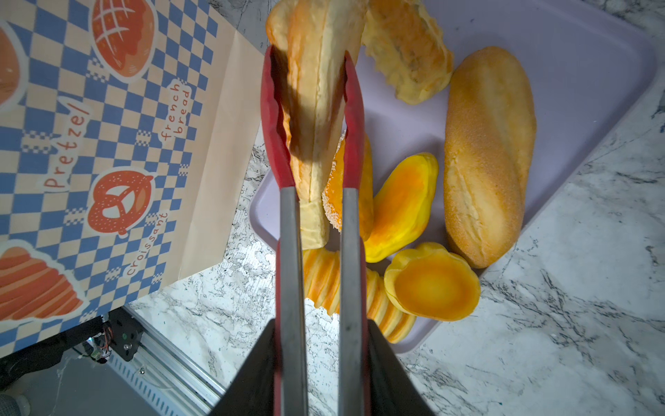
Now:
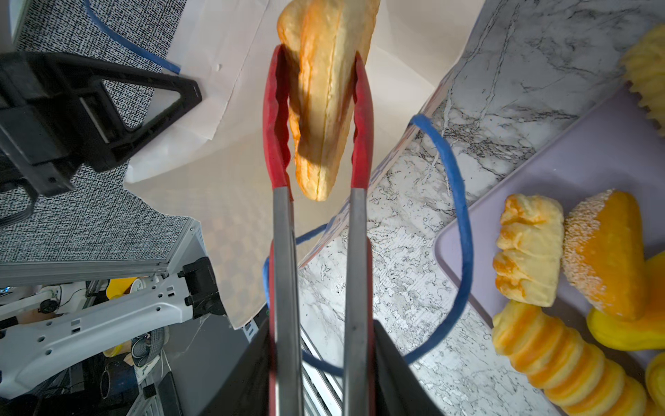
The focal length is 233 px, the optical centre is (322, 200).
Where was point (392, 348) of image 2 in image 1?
on the gripper
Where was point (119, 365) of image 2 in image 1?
out of view
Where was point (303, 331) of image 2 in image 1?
[166, 340]
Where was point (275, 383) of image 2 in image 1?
on the gripper
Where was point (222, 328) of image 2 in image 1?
[85, 371]
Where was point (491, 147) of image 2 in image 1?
hidden
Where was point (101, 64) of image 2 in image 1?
moved
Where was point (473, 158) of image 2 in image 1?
hidden
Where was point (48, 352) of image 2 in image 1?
out of view
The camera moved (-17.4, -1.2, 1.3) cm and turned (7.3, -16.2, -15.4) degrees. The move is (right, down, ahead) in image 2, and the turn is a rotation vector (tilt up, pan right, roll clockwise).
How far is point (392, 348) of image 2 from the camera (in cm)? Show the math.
Match in image 1: it moves with the camera, so can't triangulate
Depth ≈ 7.5 cm
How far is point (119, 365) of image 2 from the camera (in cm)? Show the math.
Match in image 1: out of view, so can't triangulate
Depth ≈ 67.0 cm
